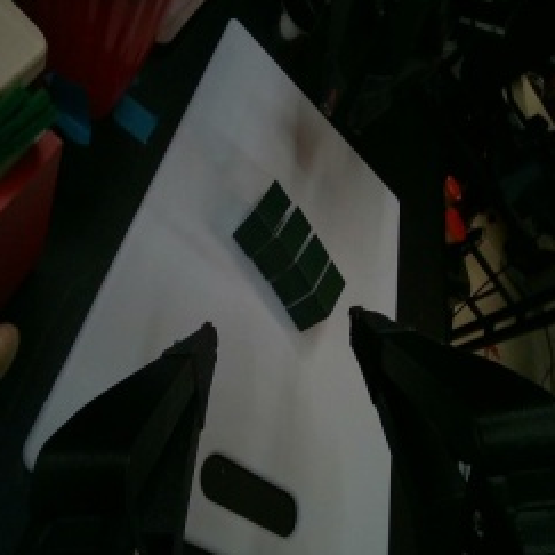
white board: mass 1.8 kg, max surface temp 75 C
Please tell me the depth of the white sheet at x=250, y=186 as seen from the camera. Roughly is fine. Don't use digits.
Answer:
Thirty-two centimetres.
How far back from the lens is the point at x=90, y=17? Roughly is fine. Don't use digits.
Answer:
Eighteen centimetres.
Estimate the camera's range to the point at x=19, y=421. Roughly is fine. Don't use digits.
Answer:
Eighteen centimetres.
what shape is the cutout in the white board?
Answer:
It's a long slot with rounded ends.
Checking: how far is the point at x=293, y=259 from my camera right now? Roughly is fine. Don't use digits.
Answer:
Twenty-seven centimetres.
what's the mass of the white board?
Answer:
The white board's mass is 1.8 kg.
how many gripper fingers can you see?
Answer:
Two
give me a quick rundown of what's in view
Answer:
A white board with rounded corners lies on a dark surface, with a group of dark green blocks near its middle. Two black gripper fingers reach in from the bottom. Red containers and bits of blue tape are at the upper left, and the right side is dark clutter with something orange.
